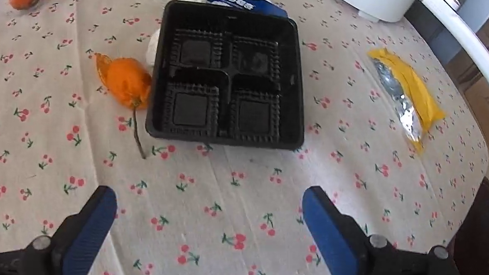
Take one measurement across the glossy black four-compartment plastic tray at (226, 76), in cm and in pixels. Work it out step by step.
True size ≈ 11.3 cm
Edge pixels: (153, 67), (302, 85)
Apparent size = √((302 - 153)² + (85 - 67)²) = 150 px
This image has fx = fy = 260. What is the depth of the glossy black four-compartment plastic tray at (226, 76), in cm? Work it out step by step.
Depth = focal length · true size / apparent size = 260 · 11.3 / 150 = 19.6 cm
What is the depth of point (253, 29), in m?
0.21
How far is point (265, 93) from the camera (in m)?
0.21
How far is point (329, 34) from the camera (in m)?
0.27
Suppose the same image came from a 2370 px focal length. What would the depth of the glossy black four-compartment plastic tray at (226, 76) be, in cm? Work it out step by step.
Depth = focal length · true size / apparent size = 2370 · 11.3 / 150 = 178.5 cm
